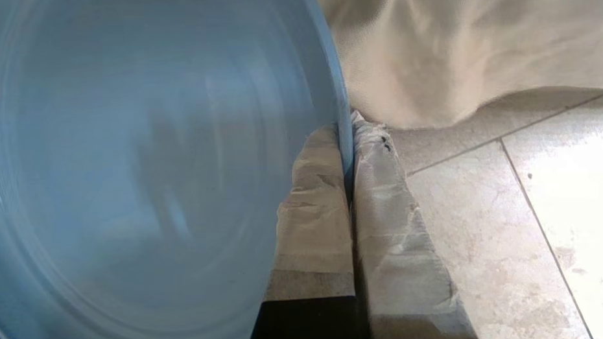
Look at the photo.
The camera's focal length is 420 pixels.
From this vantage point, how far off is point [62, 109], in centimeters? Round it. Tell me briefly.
Approximately 18 centimetres.
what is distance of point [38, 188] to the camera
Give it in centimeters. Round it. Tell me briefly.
Maybe 19 centimetres.
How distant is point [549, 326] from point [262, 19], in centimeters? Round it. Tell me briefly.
Approximately 67 centimetres.
